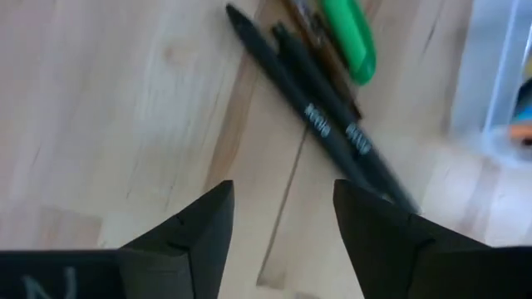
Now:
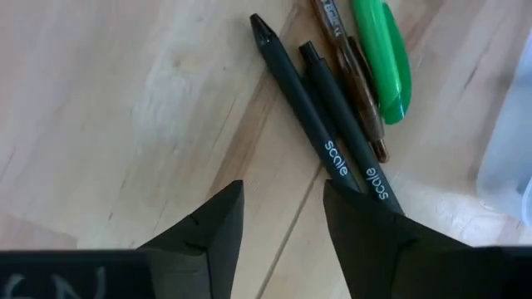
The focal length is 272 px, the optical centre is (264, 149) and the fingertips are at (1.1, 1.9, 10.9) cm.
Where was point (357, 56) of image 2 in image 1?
[322, 28]
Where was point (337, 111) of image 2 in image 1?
[312, 79]
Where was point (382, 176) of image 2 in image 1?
[362, 132]
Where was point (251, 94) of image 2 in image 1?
[235, 74]
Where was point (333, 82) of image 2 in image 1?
[306, 55]
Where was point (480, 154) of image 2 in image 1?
[449, 103]
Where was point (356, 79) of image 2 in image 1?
[325, 49]
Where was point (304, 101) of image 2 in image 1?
[282, 74]
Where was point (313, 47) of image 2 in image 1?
[284, 25]
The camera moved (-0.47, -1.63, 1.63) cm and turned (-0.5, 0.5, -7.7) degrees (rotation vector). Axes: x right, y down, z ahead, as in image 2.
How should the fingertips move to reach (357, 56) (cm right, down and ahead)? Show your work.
Same point in image 1: (322, 28)
Lens distortion: small
Without the rotation = (322, 28) rotated by (0.5, -0.5, 7.7) degrees = (336, 34)
Parallax in y = 34 - 56 = -22 px
Pixels from centre = 34 - 149 = -115 px
Depth = (focal length * move down - pixels from centre * move ahead) / parallax = (272 * (-1.63) - (-115) * 1.63) / (-22) = (-443.36 - (-187.45)) / (-22) = -255.91 / (-22) = 11.6 cm
Right of the camera = (x - centre x) * depth / focal length = (357 - 264) * 11.6 / 272 = 4.0 cm
Down from the camera = (y - centre y) * depth / focal length = (56 - 149) * 11.6 / 272 = -4.0 cm
Offset = (right, down, depth) - fingertips = (4.0, -4.0, 11.6) - (1.1, 1.9, 10.9) = (2.9, -5.9, 0.7) cm
If I closed now, would that point be between the fingertips? no
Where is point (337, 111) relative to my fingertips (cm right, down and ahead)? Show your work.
Same point in image 1: (312, 79)
Lens distortion: small
Without the rotation = (312, 79) rotated by (0.5, -0.5, 7.7) degrees = (319, 84)
Parallax in y = 84 - 111 = -27 px
Pixels from centre = 84 - 149 = -65 px
Depth = (focal length * move down - pixels from centre * move ahead) / parallax = (272 * (-1.63) - (-65) * 1.63) / (-27) = (-443.36 - (-105.95)) / (-27) = -337.41 / (-27) = 12.5 cm
Right of the camera = (x - centre x) * depth / focal length = (337 - 264) * 12.5 / 272 = 3.4 cm
Down from the camera = (y - centre y) * depth / focal length = (111 - 149) * 12.5 / 272 = -1.7 cm
Offset = (right, down, depth) - fingertips = (3.4, -1.7, 12.5) - (1.1, 1.9, 10.9) = (2.3, -3.6, 1.6) cm
If I closed now, would that point be between the fingertips? no
